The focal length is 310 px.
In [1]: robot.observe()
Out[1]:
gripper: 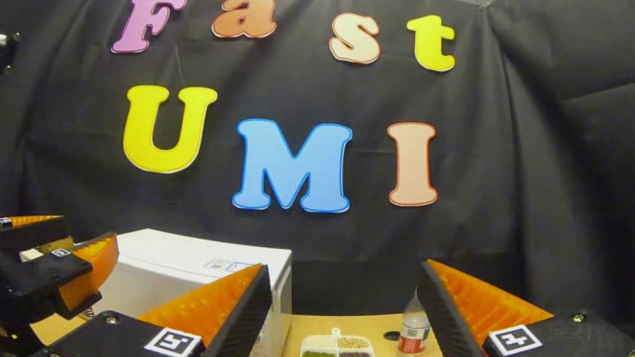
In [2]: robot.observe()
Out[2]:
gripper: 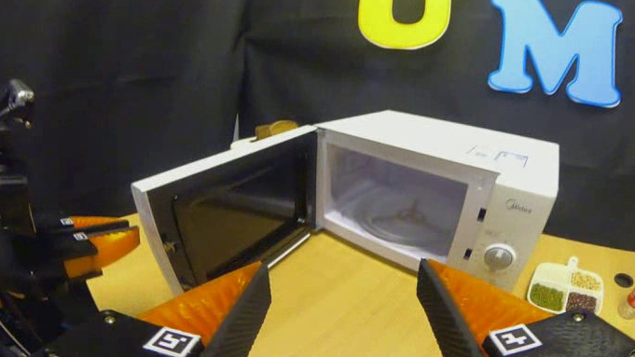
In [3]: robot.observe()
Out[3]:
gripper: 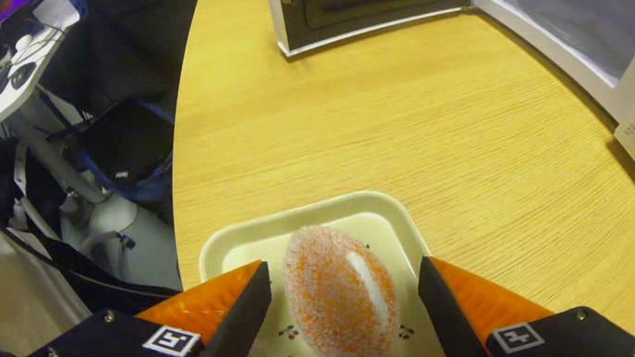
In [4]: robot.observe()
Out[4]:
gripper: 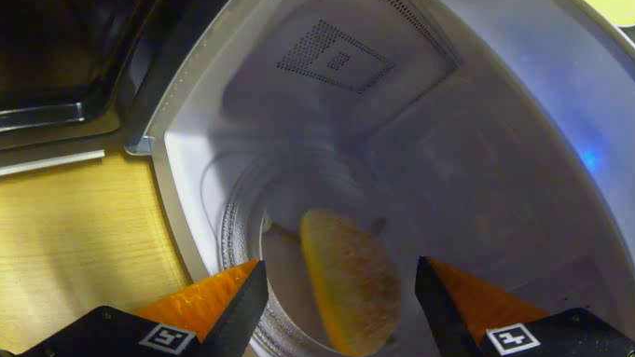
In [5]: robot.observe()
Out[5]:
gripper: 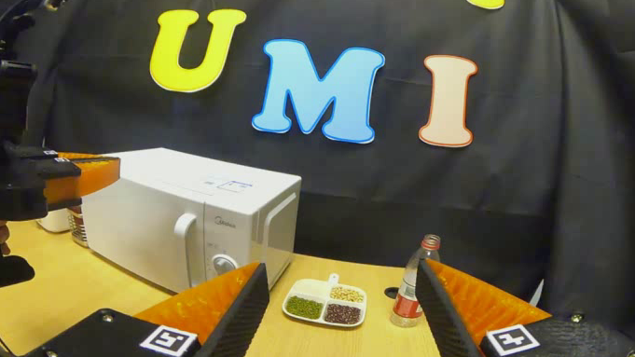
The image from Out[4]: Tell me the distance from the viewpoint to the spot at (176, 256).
0.189 m.

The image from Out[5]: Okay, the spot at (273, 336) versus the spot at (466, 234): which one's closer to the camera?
The spot at (273, 336).

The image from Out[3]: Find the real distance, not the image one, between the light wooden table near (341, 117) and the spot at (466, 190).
0.132 m.

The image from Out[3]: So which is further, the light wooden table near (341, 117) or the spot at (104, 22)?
The spot at (104, 22).

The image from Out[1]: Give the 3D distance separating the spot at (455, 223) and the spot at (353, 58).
0.711 m.

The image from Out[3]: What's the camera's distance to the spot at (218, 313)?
0.105 m.

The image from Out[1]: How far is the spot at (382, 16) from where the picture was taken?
0.954 m.

